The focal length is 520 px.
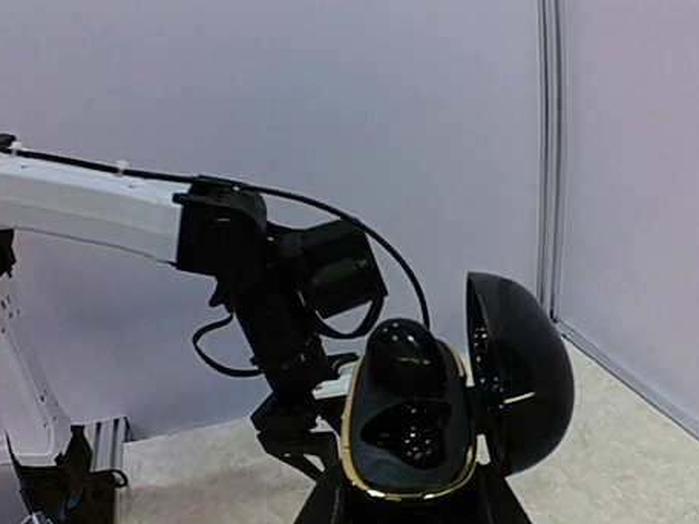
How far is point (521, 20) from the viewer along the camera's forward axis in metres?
0.69

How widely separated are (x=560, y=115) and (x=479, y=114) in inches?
5.39

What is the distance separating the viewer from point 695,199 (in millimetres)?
529

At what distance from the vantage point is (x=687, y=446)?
0.54m

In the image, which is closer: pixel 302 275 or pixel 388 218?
pixel 302 275

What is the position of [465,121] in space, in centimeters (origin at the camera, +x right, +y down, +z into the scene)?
(16.6, -20.2, 72.3)

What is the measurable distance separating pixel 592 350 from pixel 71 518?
2.521ft

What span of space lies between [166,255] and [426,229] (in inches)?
18.50

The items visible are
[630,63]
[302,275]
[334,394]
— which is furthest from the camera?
[630,63]

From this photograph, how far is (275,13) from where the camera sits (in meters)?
0.59

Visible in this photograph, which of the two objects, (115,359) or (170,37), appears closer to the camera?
(170,37)

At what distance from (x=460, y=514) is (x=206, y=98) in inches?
24.25

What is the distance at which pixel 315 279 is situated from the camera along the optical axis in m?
0.40

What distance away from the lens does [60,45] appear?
1.739 feet

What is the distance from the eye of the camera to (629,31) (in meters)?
0.56

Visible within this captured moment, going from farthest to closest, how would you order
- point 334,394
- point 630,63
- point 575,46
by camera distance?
point 575,46
point 630,63
point 334,394

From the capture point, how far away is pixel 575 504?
1.665 ft

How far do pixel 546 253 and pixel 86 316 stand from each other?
2.386ft

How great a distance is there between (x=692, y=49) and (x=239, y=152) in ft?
1.87

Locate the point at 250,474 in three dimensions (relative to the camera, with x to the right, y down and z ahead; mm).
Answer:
(-130, 271, 628)

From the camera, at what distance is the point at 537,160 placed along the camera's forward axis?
0.79 m

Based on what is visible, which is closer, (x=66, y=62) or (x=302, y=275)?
(x=302, y=275)

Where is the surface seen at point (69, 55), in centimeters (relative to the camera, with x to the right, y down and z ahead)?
(-34.5, -23.9, 53.9)
